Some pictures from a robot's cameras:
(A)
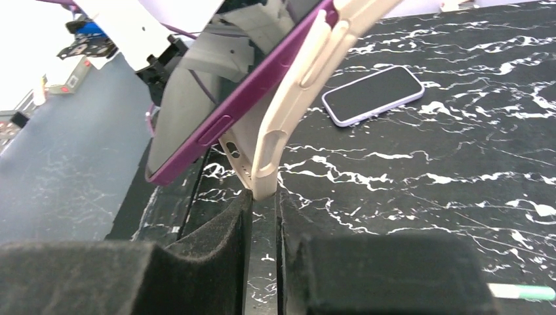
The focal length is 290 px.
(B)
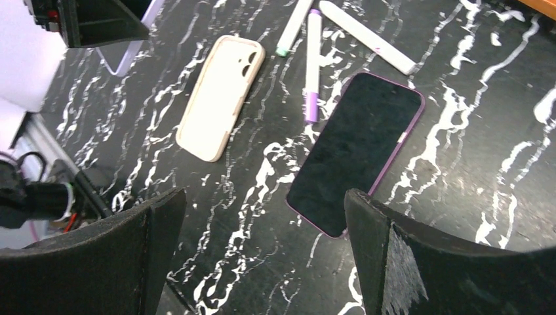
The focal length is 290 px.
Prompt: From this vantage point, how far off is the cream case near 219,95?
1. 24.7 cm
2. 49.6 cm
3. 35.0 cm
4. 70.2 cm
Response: 3

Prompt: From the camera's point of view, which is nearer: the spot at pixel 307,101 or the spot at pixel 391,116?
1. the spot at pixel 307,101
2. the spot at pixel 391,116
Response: 2

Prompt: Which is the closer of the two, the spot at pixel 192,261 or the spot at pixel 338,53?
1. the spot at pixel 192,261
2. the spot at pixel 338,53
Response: 2

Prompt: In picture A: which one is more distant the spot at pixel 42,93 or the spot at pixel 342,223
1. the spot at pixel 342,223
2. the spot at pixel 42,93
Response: 2

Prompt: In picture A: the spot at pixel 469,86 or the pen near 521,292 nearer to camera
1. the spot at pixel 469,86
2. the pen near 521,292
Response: 2

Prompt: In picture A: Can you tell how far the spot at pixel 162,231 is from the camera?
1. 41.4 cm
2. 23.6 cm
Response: 1

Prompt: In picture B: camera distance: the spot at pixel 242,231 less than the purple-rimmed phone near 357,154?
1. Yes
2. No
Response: 2

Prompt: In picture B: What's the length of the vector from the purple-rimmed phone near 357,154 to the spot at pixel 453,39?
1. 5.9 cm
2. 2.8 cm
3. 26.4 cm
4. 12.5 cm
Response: 4

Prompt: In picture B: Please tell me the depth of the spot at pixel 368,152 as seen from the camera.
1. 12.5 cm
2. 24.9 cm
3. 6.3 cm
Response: 2

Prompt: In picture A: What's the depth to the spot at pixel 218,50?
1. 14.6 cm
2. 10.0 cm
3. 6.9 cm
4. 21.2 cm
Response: 2

